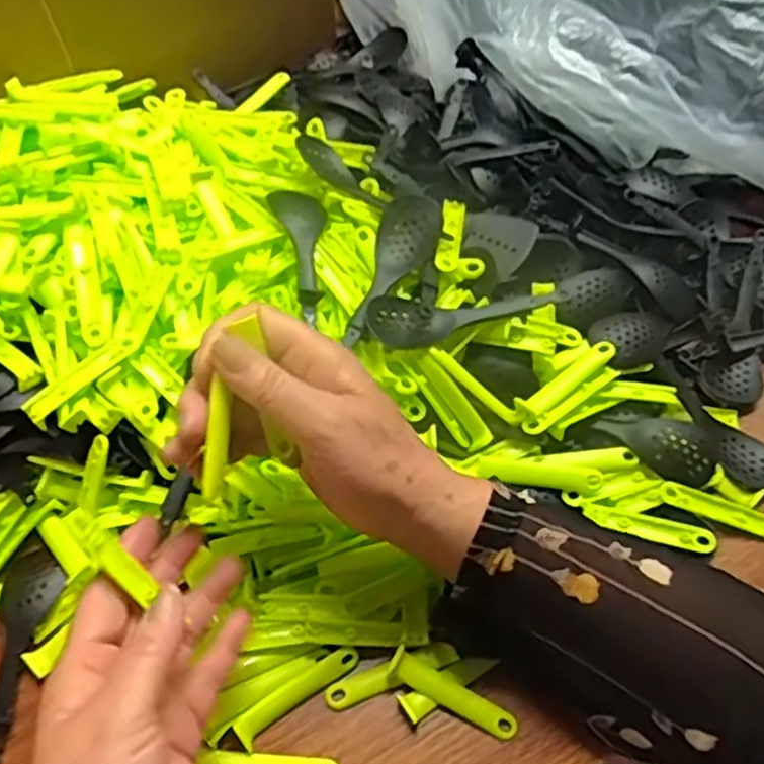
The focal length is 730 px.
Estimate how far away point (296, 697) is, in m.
0.39
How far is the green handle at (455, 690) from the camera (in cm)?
39.4
